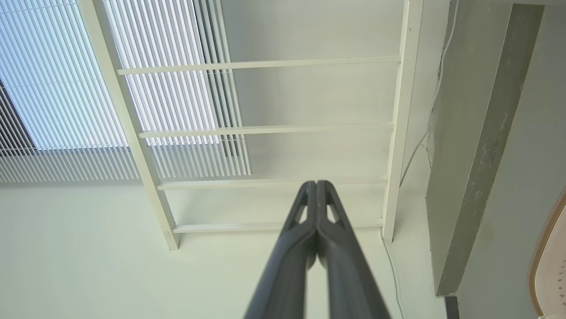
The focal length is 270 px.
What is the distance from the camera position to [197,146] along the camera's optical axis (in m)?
1.07

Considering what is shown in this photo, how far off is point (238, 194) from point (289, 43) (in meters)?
0.62

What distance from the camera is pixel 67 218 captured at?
1.21 metres

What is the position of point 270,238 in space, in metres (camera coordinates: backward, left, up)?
(-1.069, 0.049, -0.320)

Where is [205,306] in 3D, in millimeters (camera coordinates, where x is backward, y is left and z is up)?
(-1011, 289, -553)

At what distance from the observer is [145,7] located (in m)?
0.82

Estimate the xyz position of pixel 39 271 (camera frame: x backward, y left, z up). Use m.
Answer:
(-1.145, 1.011, -0.464)

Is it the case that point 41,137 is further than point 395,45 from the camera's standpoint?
Yes

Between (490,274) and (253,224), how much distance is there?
0.81m

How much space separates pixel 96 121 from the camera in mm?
1169

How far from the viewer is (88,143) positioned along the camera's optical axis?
1226 millimetres

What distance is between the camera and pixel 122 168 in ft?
4.09

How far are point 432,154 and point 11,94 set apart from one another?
5.565ft

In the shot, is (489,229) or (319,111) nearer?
(489,229)

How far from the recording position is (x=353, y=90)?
40.07 inches

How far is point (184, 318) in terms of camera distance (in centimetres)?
100.5

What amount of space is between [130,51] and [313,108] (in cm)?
64.2

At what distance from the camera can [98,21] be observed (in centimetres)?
76.2

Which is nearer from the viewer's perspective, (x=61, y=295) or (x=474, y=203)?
(x=474, y=203)

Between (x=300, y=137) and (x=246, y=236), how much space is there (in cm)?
45.8

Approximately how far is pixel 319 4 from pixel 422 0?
0.35 meters
